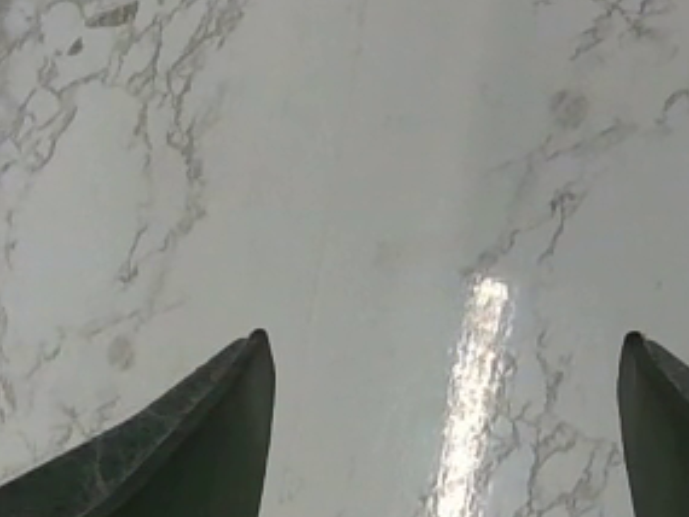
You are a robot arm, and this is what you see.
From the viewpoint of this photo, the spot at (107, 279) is fifteen inches away.
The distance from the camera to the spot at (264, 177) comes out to fourteen inches.
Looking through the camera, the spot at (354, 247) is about thirteen inches away.
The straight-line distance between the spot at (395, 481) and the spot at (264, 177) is five inches.
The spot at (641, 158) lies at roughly eleven inches from the camera.
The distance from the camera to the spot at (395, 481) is thirteen inches.
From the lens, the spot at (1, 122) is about sixteen inches away.
